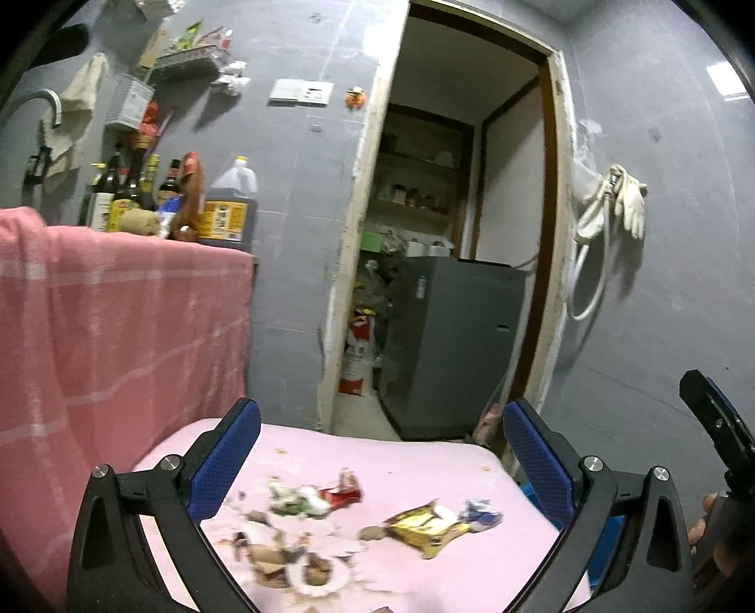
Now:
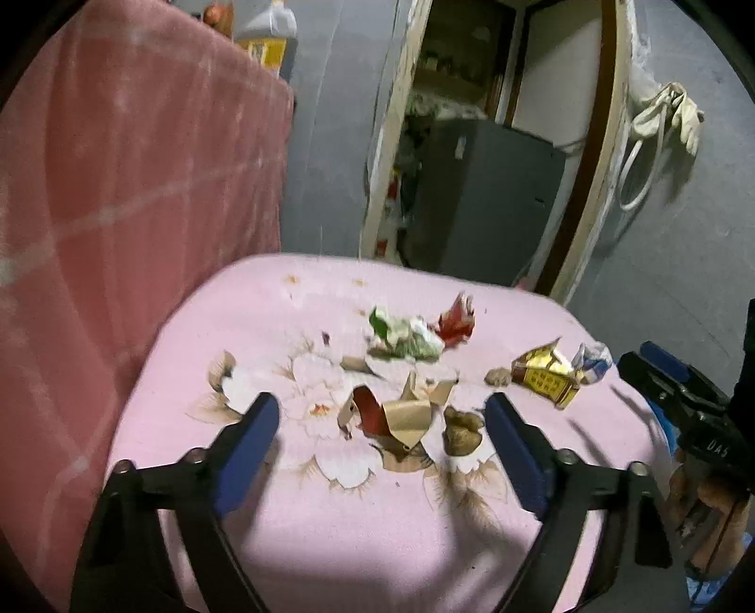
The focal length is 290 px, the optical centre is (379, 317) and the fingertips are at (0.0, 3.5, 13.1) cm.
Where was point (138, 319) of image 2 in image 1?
[119, 460]
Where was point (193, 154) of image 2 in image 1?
[153, 345]
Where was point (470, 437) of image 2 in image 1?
[318, 574]
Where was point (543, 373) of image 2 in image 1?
[410, 532]
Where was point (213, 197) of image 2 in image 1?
[174, 370]
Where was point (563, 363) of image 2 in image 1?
[445, 518]
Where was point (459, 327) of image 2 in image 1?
[347, 493]
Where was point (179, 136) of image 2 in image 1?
[140, 335]
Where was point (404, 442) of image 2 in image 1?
[264, 570]
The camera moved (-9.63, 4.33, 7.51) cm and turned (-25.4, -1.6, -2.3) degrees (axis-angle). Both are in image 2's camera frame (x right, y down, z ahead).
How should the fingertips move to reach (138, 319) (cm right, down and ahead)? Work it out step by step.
Same point in image 1: (119, 460)
Lens distortion: too large to triangulate
Estimated depth ~ 15.8 cm
Right of the camera ~ -17.7 cm
Down from the camera ~ 0.1 cm
Offset = (right, down, depth) - fingertips = (-17.7, 0.1, 15.8) - (0.0, 3.5, 13.1) = (-17.7, -3.4, 2.7) cm
Between the fingers? no
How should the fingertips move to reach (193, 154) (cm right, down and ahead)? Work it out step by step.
Same point in image 1: (153, 345)
Lens distortion: too large to triangulate
Estimated depth ~ 17.7 cm
Right of the camera ~ -15.6 cm
Down from the camera ~ -13.7 cm
Offset = (right, down, depth) - fingertips = (-15.6, -13.7, 17.7) - (0.0, 3.5, 13.1) = (-15.6, -17.2, 4.6) cm
Between the fingers? no
